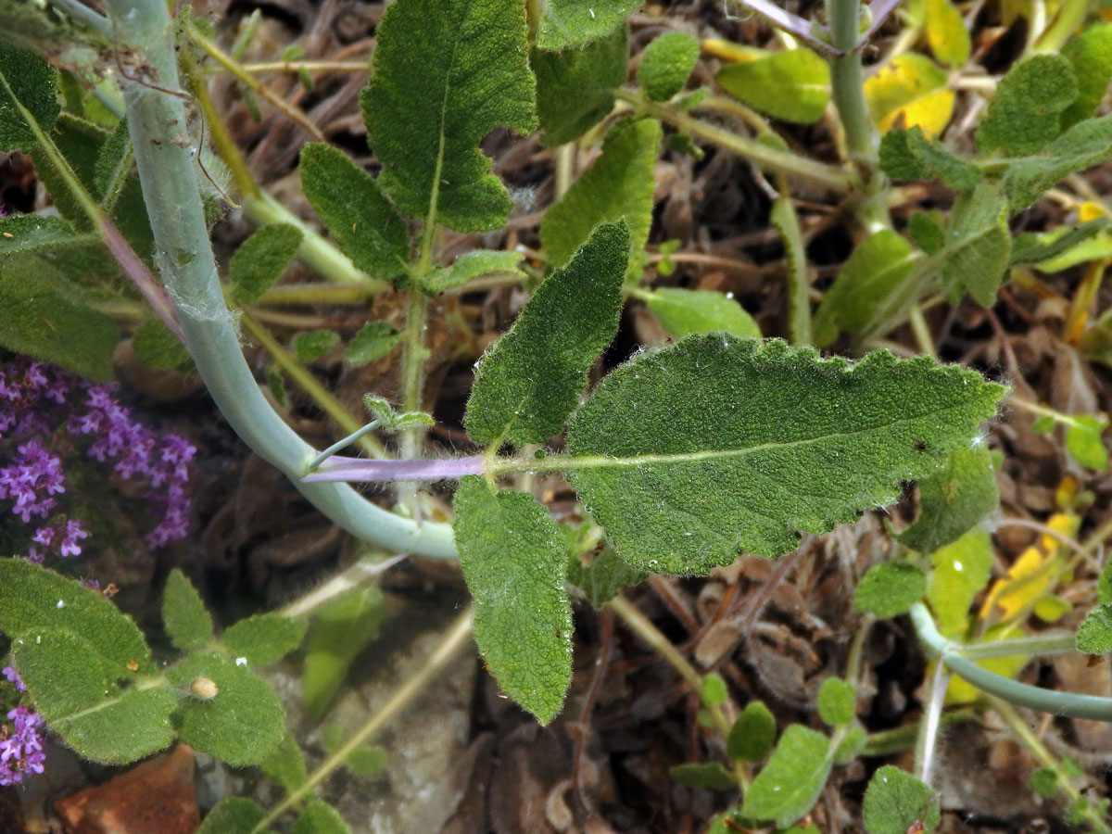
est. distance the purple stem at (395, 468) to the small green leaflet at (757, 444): 5.5 cm
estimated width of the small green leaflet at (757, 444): 2.9 cm
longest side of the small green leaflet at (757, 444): 5.7 cm
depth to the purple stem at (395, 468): 21.6 cm
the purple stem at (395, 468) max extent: 2.6 cm
